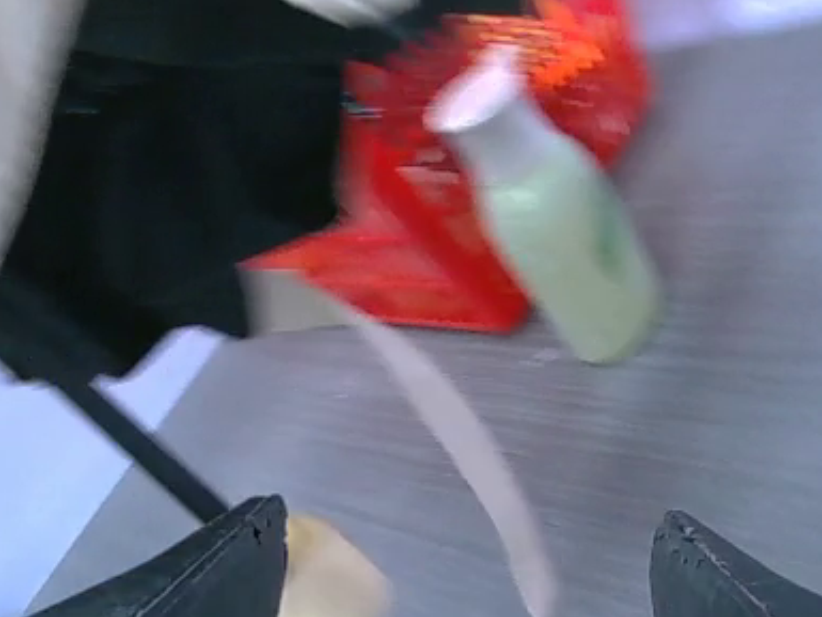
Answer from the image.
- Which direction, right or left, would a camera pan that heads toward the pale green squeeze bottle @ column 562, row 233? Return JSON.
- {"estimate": "right"}
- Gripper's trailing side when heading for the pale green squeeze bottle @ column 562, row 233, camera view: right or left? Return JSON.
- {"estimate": "left"}
